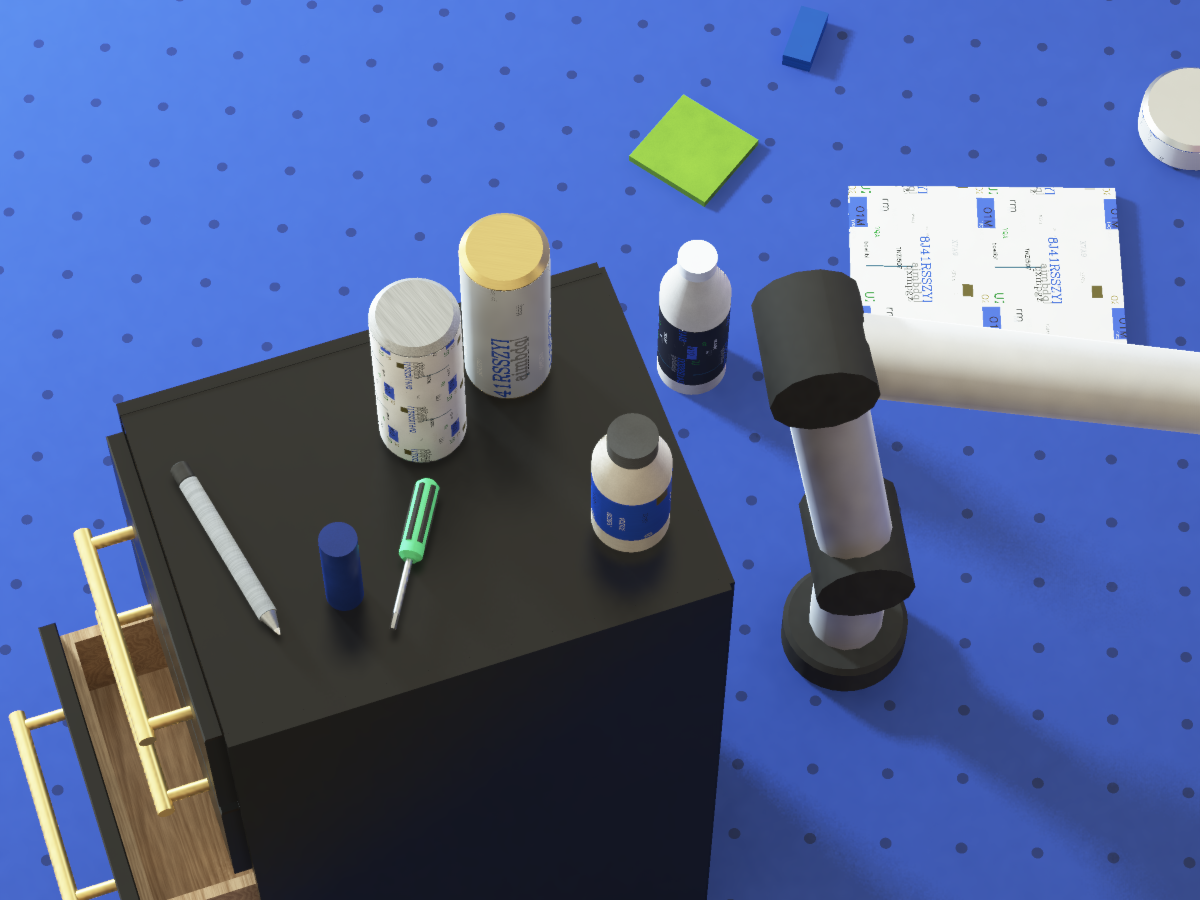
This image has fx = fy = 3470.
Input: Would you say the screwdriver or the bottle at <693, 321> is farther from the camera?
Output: bottle
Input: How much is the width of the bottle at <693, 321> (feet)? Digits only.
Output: 0.2
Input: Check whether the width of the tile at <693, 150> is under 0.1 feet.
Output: No.
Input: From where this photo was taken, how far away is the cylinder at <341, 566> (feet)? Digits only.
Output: 6.5
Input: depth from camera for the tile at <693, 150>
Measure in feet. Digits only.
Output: 9.4
